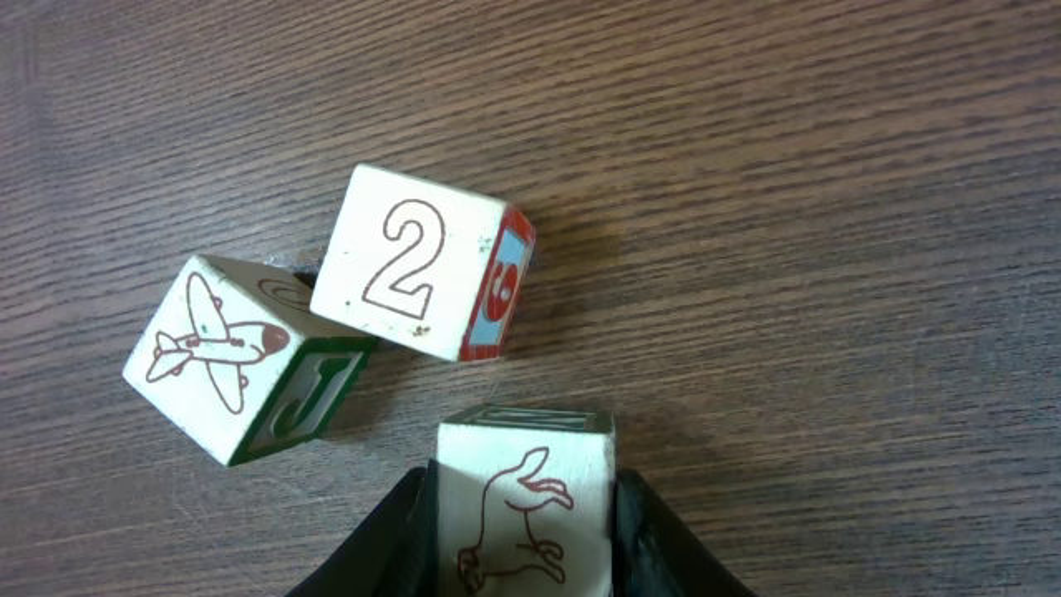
Query: If this photo were flipped vertically, top to bottom, would the airplane cube at (244, 365) be on the right or left side of the cream picture cube at (524, 456)?
Result: left
Query: Between the airplane cube at (244, 365) and the image centre, which has the larger pixel x-coordinate, the object or the centre?
Result: the centre
Query: Ranking the objects by how close they appear to the image's bottom edge, closest first, does the cream picture cube at (524, 456) rank above the airplane cube at (244, 365)?
Result: yes
Query: If the image is revealed gradually from the bottom up, which of the airplane cube at (244, 365) or the cream picture cube at (524, 456) appears first?
Result: the cream picture cube
